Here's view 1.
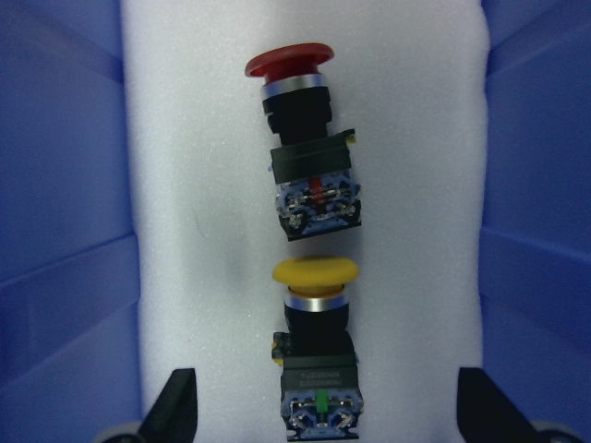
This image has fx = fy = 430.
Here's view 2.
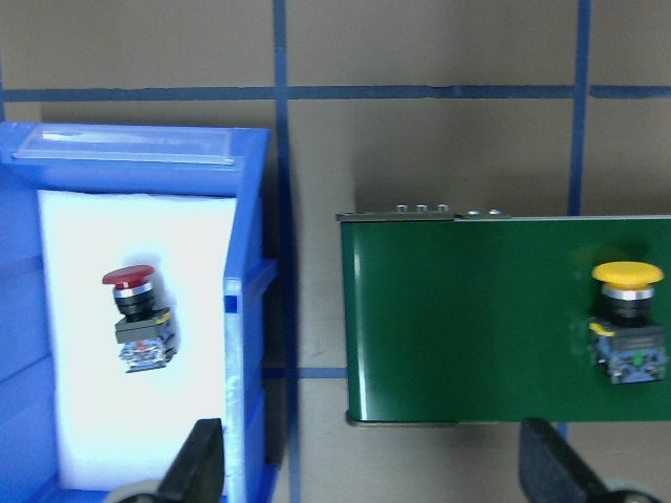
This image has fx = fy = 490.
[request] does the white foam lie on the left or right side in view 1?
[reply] right
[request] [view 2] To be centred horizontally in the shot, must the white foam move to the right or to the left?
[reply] right
